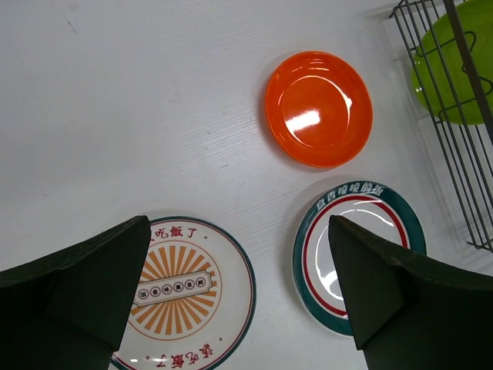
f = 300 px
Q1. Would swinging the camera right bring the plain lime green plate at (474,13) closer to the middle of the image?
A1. Yes.

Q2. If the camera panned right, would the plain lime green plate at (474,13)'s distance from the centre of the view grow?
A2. No.

